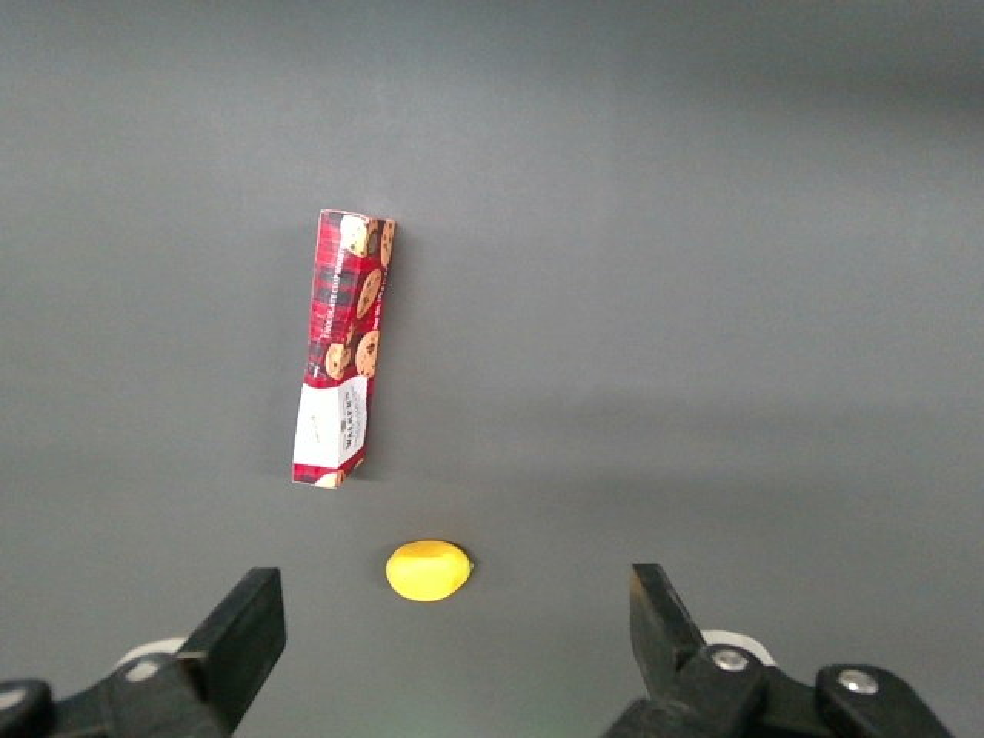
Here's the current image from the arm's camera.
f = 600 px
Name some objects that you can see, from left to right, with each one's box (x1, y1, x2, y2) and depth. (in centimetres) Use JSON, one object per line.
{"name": "red cookie box", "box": [292, 209, 395, 487], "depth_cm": 47.6}
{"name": "yellow lemon", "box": [386, 540, 472, 601], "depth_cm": 57.3}

